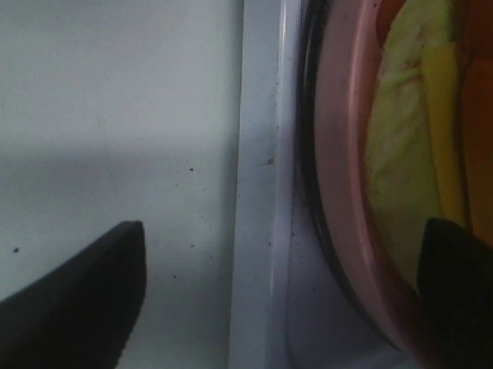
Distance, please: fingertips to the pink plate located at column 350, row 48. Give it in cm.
5.9cm
